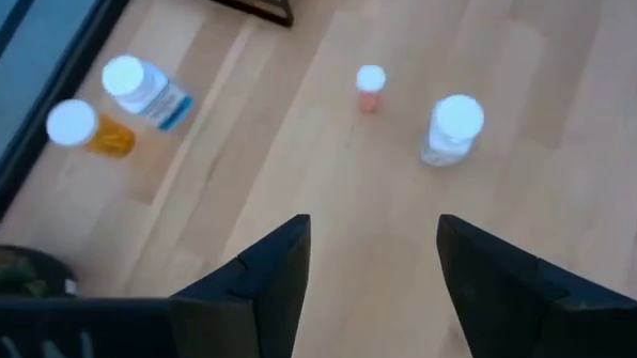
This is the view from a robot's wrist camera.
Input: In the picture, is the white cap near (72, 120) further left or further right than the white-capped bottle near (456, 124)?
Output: Left
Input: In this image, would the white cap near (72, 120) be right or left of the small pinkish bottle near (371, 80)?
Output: Left
